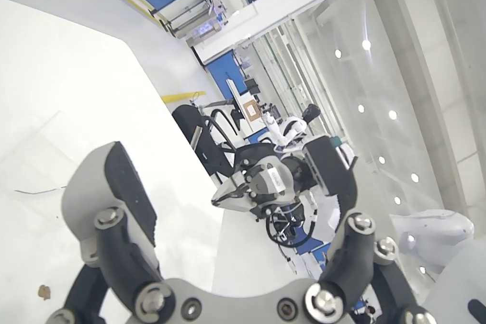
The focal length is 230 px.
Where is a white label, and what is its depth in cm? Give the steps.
Location: (274, 173)
Edges: (271, 167), (281, 191)
Size in the image = sqrt((281 - 271)^2 + (191 - 167)^2) = 26 px
Actual size ≈ 3.6 cm
Distance = focal length * actual size / size in the image = 230 * 3.6 / 26 = 31.8 cm
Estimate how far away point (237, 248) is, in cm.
231.8
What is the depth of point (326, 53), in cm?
536.1
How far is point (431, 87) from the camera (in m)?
3.223
